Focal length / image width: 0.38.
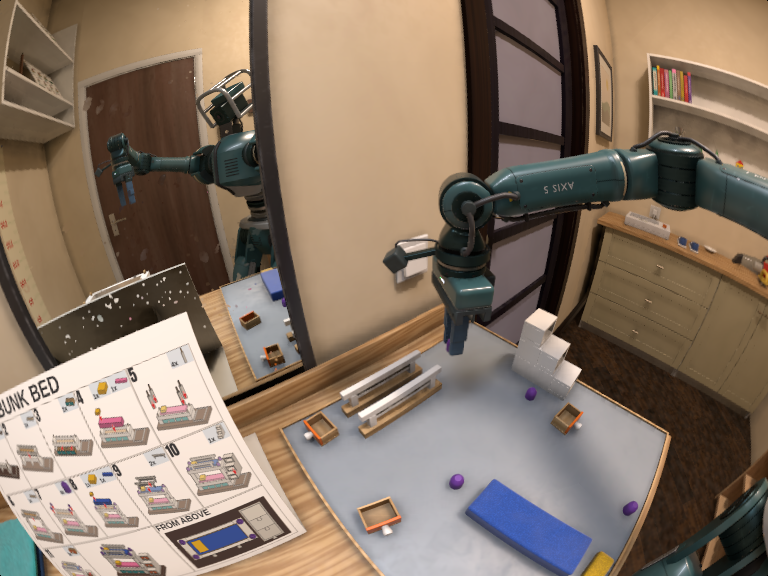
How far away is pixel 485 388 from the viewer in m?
0.46

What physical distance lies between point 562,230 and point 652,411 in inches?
46.61

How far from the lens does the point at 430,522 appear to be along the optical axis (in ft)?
0.89

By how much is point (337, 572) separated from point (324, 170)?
534 millimetres

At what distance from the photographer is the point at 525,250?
3.442 ft

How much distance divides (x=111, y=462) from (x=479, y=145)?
799mm

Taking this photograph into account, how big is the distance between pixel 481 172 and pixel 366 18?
1.316 feet

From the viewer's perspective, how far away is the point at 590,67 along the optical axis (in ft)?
2.81

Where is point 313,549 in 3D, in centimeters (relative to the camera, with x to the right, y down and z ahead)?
(-8.7, 32.1, 24.4)

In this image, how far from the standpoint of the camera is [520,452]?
343mm

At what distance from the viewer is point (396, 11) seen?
330 mm

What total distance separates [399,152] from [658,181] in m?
0.40

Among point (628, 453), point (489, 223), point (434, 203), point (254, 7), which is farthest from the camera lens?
point (489, 223)

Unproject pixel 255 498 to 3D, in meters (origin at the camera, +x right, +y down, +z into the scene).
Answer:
(-0.145, 0.238, 0.243)

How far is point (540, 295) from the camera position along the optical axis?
4.392ft

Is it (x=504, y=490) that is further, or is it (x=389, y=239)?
(x=389, y=239)

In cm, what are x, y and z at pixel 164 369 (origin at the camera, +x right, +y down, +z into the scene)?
(-22.0, 8.2, 22.3)

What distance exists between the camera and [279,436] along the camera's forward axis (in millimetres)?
401

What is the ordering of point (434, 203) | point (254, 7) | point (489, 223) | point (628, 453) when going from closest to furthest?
point (254, 7) → point (628, 453) → point (434, 203) → point (489, 223)

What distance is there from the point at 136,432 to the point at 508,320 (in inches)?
50.21

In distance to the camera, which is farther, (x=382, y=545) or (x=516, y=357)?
(x=516, y=357)

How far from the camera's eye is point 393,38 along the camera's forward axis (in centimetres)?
35.3

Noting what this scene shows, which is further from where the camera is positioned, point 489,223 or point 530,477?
point 489,223
